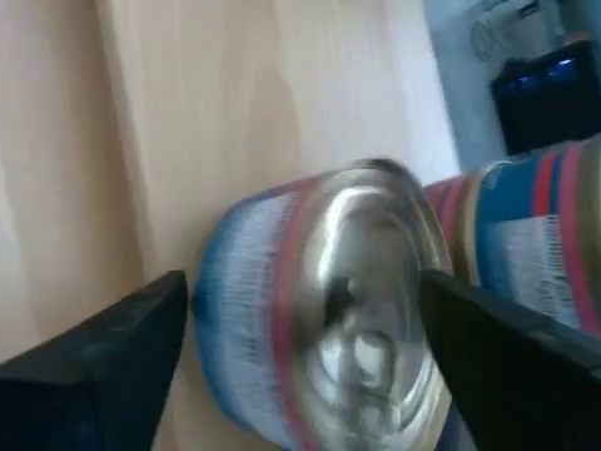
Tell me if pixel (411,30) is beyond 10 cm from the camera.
Yes.
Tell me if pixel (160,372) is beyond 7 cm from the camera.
Yes.
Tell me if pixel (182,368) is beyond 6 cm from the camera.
Yes.
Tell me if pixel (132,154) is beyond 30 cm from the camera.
No.
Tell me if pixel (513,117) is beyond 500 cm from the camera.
No.
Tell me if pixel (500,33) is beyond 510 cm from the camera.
No.
